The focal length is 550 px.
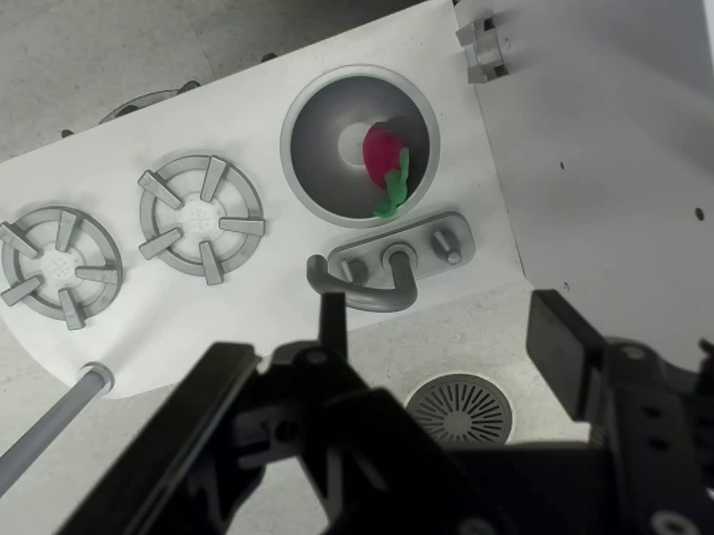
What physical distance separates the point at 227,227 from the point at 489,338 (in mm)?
692

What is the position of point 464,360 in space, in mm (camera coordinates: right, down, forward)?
(219, 189, 1116)

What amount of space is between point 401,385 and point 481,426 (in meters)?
0.194

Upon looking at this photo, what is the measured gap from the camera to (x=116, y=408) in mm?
1180

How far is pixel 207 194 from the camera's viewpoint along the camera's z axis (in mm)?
560

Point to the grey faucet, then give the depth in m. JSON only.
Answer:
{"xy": [378, 297], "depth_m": 0.442}

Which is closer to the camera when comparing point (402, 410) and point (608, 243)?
point (402, 410)

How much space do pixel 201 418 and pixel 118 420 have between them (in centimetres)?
123.4

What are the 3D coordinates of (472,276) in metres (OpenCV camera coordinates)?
(0.125, 0.010, 0.595)

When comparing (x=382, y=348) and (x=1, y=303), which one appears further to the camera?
(x=382, y=348)

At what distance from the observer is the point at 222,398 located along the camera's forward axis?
0.347 feet

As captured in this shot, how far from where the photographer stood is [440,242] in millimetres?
551

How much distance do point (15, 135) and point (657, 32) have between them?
1.105m

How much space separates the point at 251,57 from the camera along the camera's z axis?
0.957 metres

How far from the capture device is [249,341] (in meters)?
0.627

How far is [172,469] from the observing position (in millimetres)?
87

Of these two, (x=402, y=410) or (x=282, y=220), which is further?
(x=282, y=220)

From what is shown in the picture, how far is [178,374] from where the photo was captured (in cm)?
64.9

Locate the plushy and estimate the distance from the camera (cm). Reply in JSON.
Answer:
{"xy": [384, 155], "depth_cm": 57.6}
